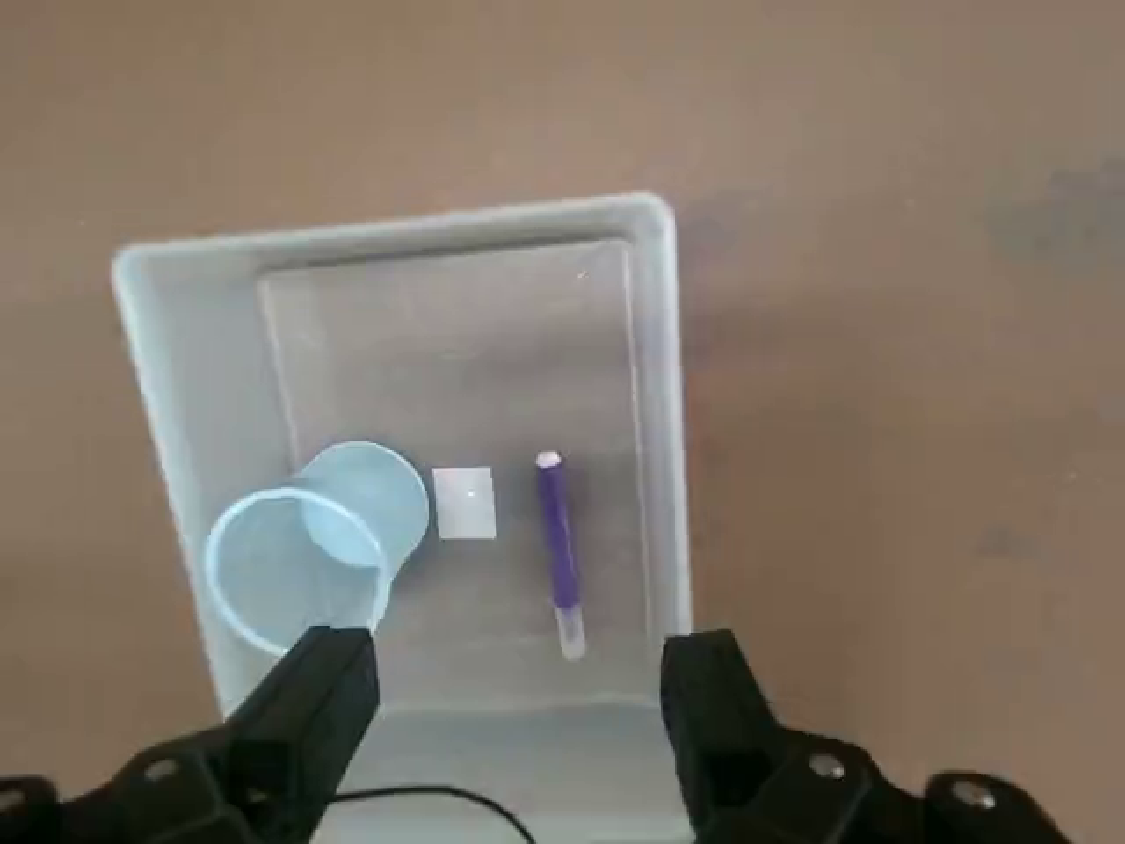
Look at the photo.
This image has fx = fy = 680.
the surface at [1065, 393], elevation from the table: 0.0 centimetres.
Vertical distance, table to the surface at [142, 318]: 9.5 centimetres.
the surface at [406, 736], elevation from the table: 1.8 centimetres.
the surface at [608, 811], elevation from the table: 8.0 centimetres.
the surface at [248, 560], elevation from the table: 6.4 centimetres.
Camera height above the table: 39.2 centimetres.
